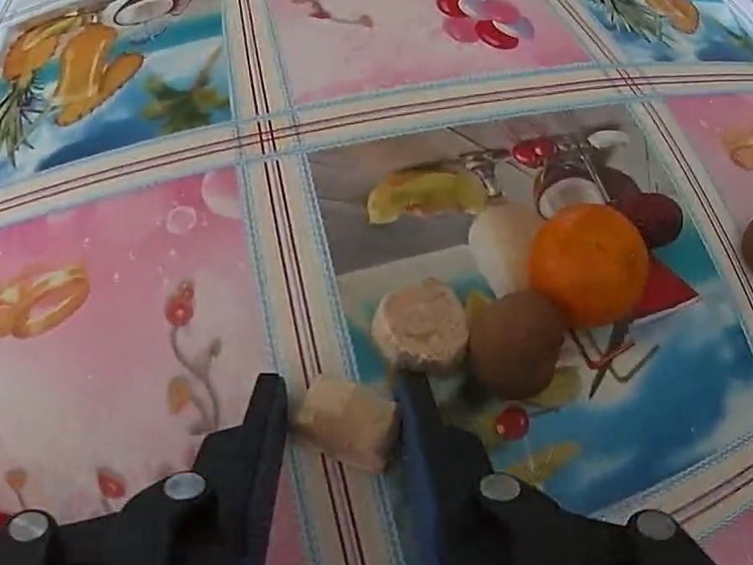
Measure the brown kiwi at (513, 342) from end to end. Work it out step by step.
Physical span: about 2.7 cm
Edge pixels: (493, 398), (533, 290)
Apparent span = sqrt((533 - 493)^2 + (398 - 290)^2) = 115 px
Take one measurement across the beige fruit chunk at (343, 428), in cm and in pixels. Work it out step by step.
Physical span: about 1.9 cm
Edge pixels: (334, 456), (360, 383)
Apparent span = sqrt((360 - 334)^2 + (456 - 383)^2) = 77 px
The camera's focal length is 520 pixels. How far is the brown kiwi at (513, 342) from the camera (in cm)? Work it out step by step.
Distance from the camera = focal length * physical span / apparent span = 520 * 2.7 / 115 = 12.2 cm
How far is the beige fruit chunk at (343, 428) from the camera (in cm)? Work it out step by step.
Distance from the camera = focal length * physical span / apparent span = 520 * 1.9 / 77 = 12.8 cm
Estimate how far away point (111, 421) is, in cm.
12.5
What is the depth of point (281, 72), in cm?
18.4
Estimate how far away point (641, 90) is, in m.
0.176
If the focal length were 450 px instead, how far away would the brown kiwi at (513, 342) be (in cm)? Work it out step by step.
Distance from the camera = focal length * physical span / apparent span = 450 * 2.7 / 115 = 10.6 cm
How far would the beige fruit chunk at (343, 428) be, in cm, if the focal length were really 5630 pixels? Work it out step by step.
Distance from the camera = focal length * physical span / apparent span = 5630 * 1.9 / 77 = 138.9 cm
